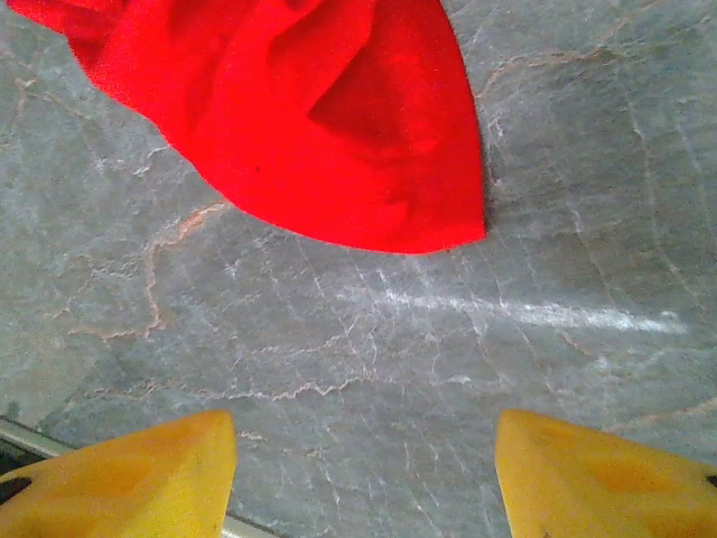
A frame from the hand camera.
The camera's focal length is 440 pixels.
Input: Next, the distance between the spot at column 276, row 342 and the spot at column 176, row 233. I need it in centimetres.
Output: 6.3 cm
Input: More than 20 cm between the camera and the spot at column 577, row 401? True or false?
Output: False
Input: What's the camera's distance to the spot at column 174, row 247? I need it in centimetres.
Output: 19.0 cm
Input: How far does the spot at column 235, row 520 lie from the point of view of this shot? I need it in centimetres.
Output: 25.9 cm
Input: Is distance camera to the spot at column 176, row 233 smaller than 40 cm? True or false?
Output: True
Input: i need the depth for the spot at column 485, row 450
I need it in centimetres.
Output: 15.5 cm
